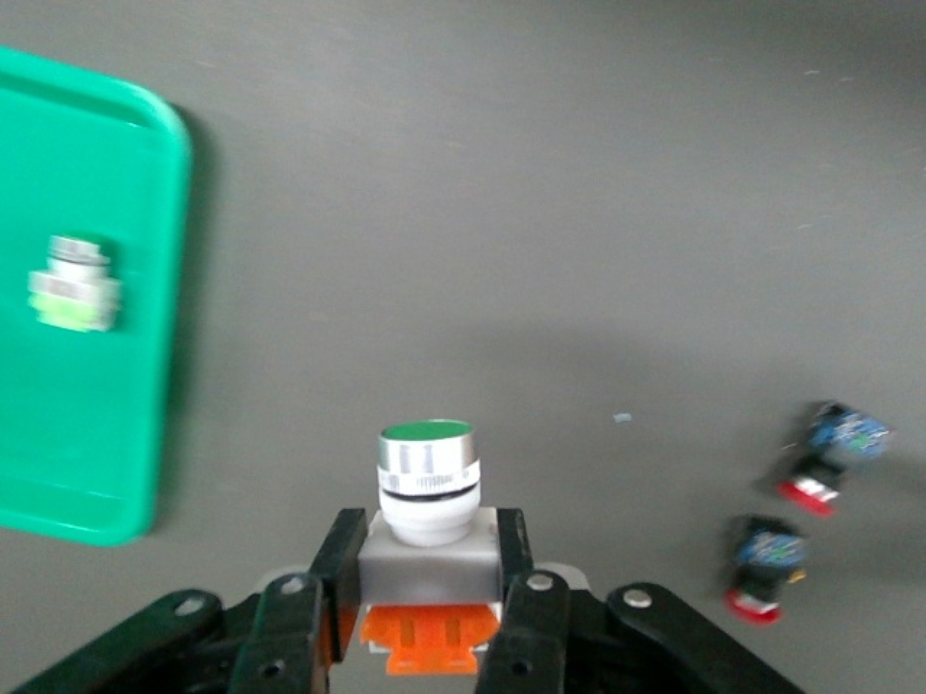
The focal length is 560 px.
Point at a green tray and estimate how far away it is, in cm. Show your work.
Pixel: (94, 151)
Edges: (94, 74), (94, 544)
Apparent size = 544 - 74 = 470 px
Physical size ~ 32.9 cm
Depth = focal length * physical size / apparent size = 560 * 32.9 / 470 = 39.2 cm
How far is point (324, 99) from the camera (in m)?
0.361
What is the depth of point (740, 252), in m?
0.384
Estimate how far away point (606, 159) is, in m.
0.369
